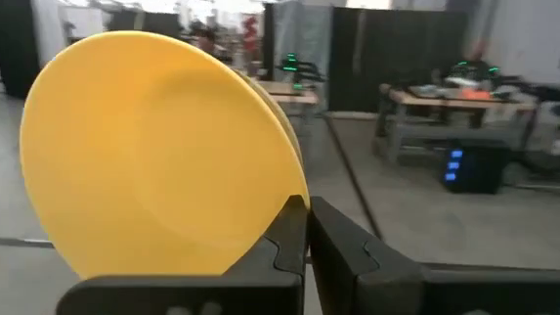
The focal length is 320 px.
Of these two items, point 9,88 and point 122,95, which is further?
point 9,88

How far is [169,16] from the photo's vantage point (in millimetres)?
3015

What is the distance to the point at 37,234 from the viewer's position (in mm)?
2239

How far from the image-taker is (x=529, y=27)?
12.359ft

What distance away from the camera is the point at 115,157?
0.148 meters

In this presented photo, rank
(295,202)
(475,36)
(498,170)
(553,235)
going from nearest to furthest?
(295,202) → (553,235) → (498,170) → (475,36)

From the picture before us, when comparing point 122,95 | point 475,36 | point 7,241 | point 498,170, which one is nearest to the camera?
point 122,95

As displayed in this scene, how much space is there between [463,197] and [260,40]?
2.868 metres

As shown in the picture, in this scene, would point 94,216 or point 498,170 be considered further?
point 498,170

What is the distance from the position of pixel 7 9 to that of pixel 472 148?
20.227 ft

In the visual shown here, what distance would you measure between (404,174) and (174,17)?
9.299ft

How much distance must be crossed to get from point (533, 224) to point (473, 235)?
61.0cm

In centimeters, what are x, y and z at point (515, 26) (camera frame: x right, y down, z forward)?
(283.9, -157.3, 380.2)

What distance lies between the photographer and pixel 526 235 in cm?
246.3

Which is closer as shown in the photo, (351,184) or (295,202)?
(295,202)

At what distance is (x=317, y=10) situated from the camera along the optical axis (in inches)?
183.74

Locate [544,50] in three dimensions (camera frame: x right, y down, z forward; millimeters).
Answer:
(3161, -1278, 3776)

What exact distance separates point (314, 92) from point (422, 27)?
2.419 meters

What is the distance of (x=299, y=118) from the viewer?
3272mm

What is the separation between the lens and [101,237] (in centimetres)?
14.8

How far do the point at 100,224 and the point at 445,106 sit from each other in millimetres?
3335

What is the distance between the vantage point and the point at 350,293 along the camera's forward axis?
63mm

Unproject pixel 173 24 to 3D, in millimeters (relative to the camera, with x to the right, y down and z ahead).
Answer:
(-1035, -1285, 3031)
